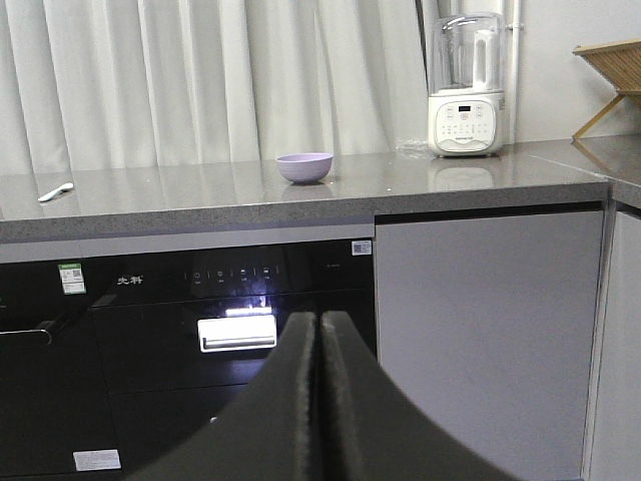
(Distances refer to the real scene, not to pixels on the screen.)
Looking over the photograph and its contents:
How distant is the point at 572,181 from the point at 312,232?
51.2cm

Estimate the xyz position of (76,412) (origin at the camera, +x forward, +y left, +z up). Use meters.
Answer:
(1.104, 0.532, -0.411)

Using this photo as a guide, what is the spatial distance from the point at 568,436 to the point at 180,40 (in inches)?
57.96

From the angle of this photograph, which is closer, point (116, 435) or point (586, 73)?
point (116, 435)

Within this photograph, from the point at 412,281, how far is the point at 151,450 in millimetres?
700

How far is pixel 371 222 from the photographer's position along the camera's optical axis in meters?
1.00

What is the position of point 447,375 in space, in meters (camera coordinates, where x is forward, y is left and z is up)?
(1.099, -0.277, -0.329)

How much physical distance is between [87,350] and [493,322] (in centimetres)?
85.6

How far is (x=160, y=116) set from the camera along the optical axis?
5.074ft

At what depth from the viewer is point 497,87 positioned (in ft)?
4.27

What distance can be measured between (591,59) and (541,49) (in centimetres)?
14.3

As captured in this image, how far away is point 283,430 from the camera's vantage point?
7.0cm

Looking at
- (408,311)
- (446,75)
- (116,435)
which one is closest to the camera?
(408,311)

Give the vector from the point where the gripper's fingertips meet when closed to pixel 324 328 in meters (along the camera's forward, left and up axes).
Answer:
(-0.013, -0.001, 0.008)

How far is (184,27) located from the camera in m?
1.49

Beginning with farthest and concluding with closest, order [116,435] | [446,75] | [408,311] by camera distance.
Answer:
1. [446,75]
2. [116,435]
3. [408,311]

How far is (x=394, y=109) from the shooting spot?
5.203 feet

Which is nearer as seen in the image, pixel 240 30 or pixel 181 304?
pixel 181 304

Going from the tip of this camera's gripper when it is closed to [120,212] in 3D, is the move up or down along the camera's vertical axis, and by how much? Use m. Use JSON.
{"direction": "up", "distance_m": 0.052}

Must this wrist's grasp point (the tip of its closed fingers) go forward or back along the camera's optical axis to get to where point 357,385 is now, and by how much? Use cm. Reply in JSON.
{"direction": "back", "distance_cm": 3.5}

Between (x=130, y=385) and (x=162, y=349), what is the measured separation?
0.11 meters

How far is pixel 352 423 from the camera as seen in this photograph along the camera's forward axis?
0.242 ft

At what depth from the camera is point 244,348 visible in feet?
3.52

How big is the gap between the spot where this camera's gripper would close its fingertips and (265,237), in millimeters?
890

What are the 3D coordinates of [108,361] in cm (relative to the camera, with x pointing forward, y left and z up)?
(107.3, 44.9, -29.1)

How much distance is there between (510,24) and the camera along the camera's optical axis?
58.20 inches

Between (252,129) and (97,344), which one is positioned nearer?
(97,344)
